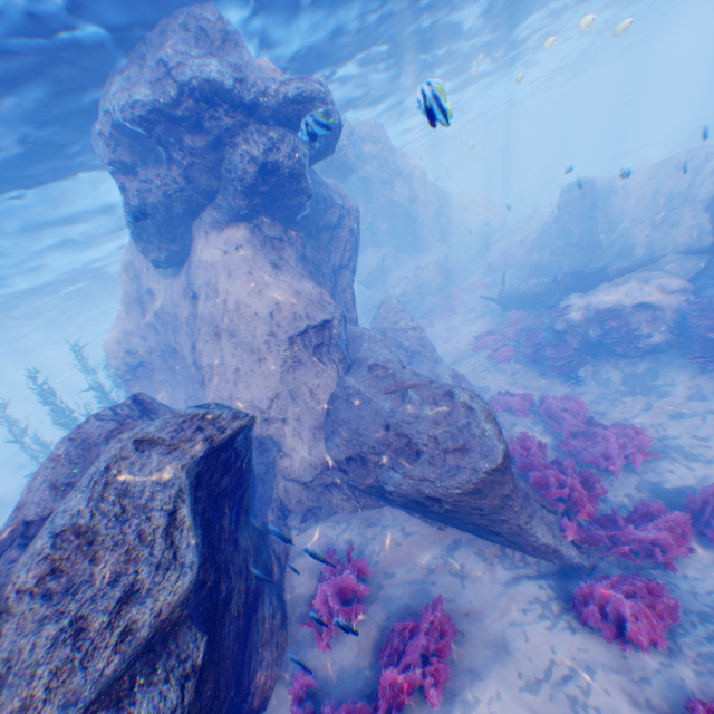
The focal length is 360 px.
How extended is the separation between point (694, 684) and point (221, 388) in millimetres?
9366

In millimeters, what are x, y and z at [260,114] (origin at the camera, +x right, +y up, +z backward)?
(-2266, 5698, -8383)

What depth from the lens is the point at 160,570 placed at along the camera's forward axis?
364 cm

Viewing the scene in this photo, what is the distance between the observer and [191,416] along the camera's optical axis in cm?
492

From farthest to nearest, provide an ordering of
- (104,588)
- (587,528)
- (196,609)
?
(587,528) → (196,609) → (104,588)

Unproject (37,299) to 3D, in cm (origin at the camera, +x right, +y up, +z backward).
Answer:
(-2234, 402, -2495)

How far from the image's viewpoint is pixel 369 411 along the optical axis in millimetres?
7836

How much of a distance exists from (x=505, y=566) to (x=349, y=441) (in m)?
3.70

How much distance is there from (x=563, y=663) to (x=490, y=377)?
11.3 metres

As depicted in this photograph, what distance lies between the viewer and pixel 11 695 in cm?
295

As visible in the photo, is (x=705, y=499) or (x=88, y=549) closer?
(x=88, y=549)

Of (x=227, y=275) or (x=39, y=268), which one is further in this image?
(x=39, y=268)

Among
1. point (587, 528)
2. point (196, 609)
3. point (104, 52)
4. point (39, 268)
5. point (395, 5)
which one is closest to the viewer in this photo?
point (196, 609)

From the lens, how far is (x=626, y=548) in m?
6.36

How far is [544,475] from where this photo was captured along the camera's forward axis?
24.3 feet

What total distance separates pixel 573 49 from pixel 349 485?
142 ft

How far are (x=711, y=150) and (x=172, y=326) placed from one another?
23.2 metres

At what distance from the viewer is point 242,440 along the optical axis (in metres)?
5.78

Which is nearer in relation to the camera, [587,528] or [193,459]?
[193,459]

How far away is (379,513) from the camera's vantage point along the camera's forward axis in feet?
26.8

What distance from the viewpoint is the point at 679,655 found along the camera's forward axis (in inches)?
178

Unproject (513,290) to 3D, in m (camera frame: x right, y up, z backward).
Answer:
(8.05, 3.41, -18.33)

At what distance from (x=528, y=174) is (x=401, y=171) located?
40.9 meters
